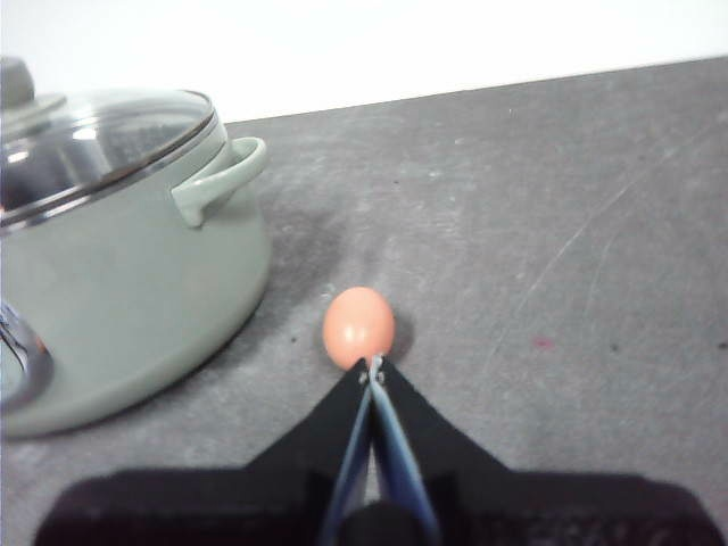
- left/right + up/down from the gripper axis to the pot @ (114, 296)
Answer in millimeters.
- Left: 132 millimeters, down: 35 millimeters
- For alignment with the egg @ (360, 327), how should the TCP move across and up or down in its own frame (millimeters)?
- Left: 7 millimeters, down: 62 millimeters
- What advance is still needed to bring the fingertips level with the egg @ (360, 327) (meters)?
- 0.143 meters
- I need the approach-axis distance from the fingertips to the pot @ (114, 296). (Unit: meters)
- 0.126 meters
